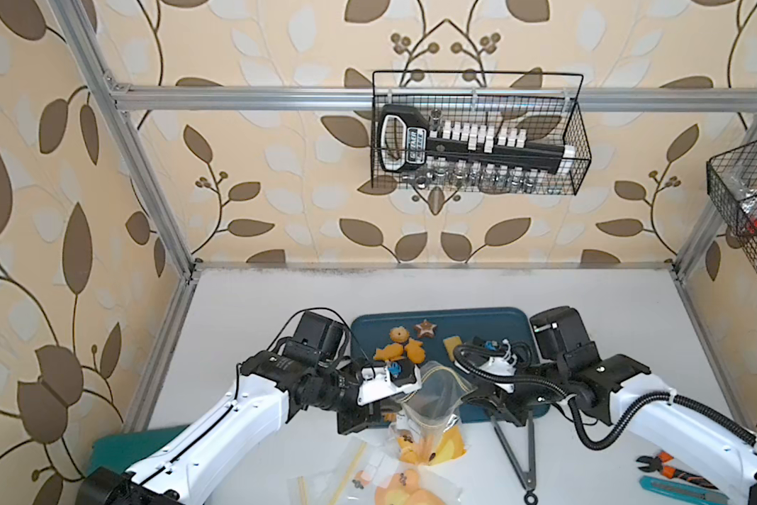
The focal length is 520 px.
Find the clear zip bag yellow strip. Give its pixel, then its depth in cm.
(334, 502), 88.3 cm
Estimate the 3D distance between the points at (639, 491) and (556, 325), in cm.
43.0
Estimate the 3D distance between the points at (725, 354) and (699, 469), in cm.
72.1
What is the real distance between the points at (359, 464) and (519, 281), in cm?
57.5
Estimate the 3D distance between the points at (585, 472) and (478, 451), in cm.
19.0
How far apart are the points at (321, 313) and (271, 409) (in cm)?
17.7
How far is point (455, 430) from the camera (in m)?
0.887
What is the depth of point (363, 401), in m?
0.728
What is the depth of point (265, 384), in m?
0.585
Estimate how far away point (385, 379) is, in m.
0.702
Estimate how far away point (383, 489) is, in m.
0.899
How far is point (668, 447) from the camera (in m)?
0.548
